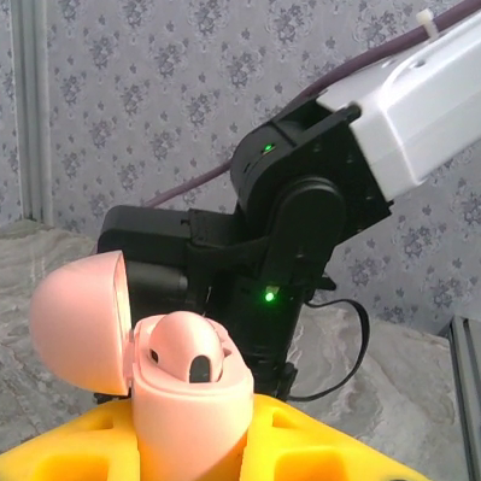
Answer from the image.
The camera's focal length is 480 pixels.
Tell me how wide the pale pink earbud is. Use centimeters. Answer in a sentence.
To grasp the pale pink earbud, the gripper must open about 1.2 cm.
